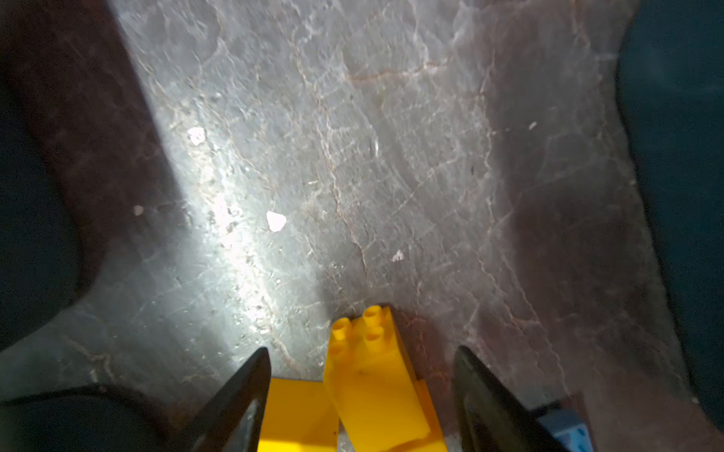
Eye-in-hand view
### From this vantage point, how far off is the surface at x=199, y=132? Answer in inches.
About 4.4 inches from the camera.

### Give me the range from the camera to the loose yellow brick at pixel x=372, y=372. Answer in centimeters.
Its depth is about 9.9 centimeters.

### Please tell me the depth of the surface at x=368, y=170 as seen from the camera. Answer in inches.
4.5 inches from the camera.

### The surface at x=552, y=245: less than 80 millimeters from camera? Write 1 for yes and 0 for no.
0

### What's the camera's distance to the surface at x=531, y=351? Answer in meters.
About 0.131 meters.

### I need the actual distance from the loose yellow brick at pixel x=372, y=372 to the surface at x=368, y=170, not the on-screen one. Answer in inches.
Around 3.1 inches, point to point.

